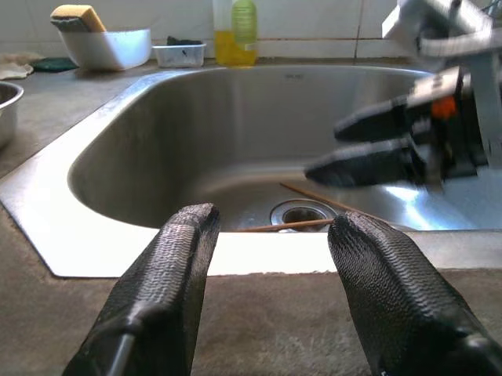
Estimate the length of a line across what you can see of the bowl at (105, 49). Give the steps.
Actual size ≈ 5.1 cm
Edge pixels: (105, 32), (106, 70)
Size in the image = √((106 − 105)² + (70 − 32)²) = 38 px
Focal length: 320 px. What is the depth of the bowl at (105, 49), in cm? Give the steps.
Depth = focal length × actual size / size in the image = 320 × 5.1 / 38 = 42.9 cm
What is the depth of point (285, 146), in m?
0.572
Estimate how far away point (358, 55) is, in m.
0.566
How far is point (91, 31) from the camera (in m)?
0.433
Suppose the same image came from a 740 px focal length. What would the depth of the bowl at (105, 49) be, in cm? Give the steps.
Depth = focal length × actual size / size in the image = 740 × 5.1 / 38 = 99.3 cm
